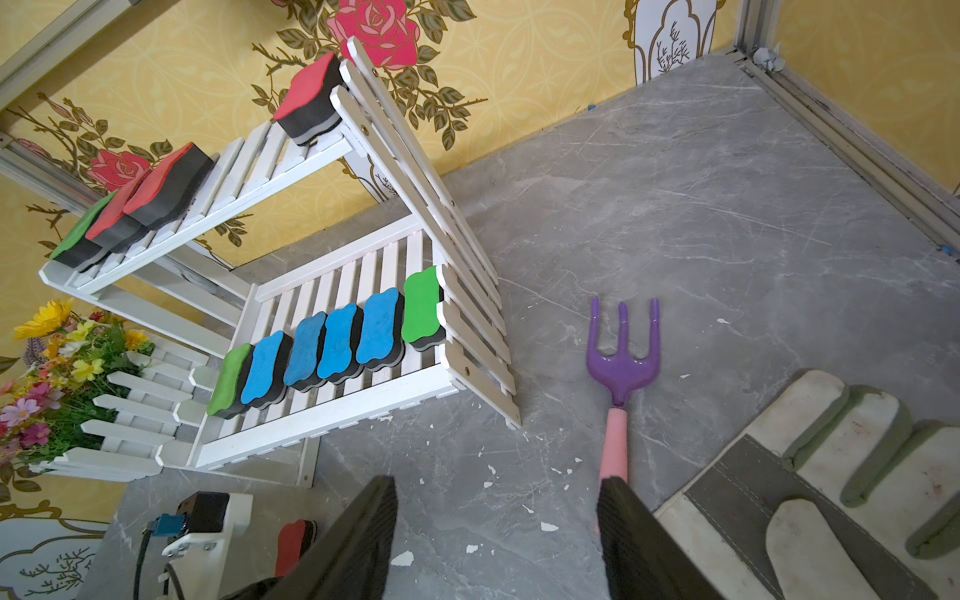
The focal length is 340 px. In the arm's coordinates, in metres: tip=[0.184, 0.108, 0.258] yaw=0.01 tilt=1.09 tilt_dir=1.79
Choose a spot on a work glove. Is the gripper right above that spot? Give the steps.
Work glove: at (810, 494)
Where the gripper would land: (599, 526)
Error right in the image ≈ 0.156 m
Error up in the image ≈ 0.018 m
Image right, in the arm's axes = (cos(yaw), sin(yaw)) = (cos(0.01), sin(0.01)) = (1.000, 0.010)
Image up, in the arm's axes = (-sin(yaw), cos(yaw)) = (-0.010, 1.000)
Move = error right × image right + error up × image up = 0.156 × (1.000, 0.010) + 0.018 × (-0.010, 1.000) = (0.156, 0.020) m
Target = tip + move = (0.184, 0.108) + (0.156, 0.020) = (0.340, 0.128) m
Distance to move = √(0.156² + 0.020²) = 0.157 m
Lined up (within 0.02 m)? 0.157 ≥ 0.02, so no
